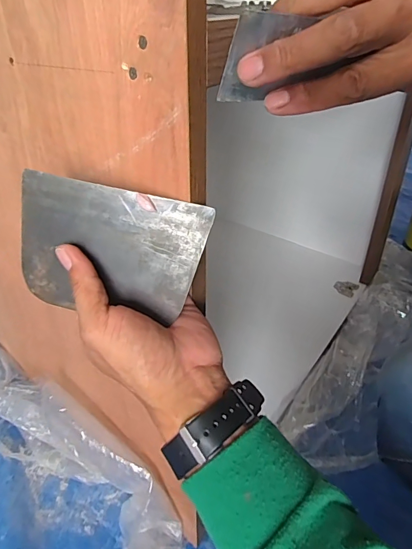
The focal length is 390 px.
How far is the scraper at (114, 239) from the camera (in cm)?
28.8
